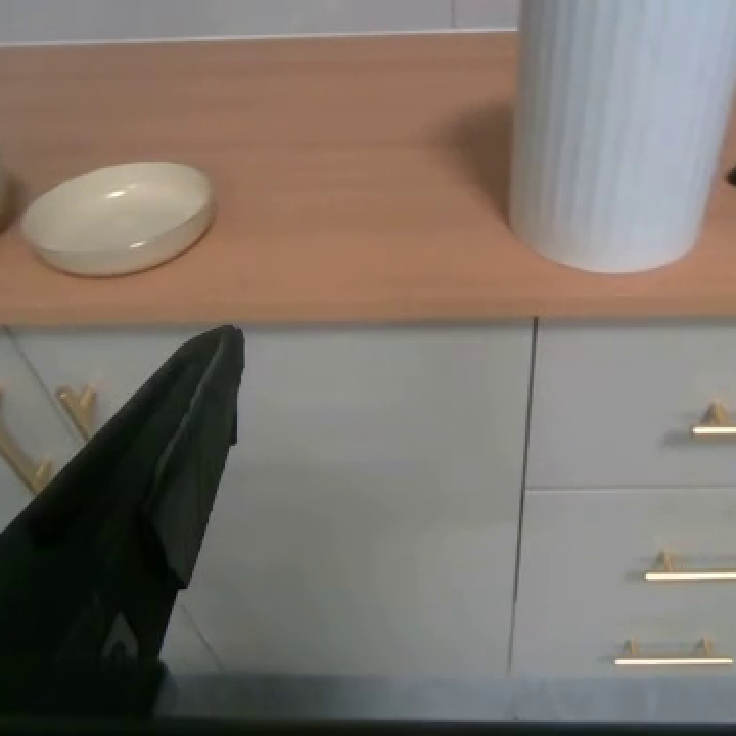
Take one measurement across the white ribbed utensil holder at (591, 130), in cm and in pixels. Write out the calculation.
Physical size: about 12.6 cm
Opposite edges: (517, 127), (723, 138)
Size in the image = sqrt((723 - 517)^2 + (138 - 127)^2) = 206 px
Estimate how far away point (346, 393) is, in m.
0.515
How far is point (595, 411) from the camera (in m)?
0.532
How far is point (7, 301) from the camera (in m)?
0.431
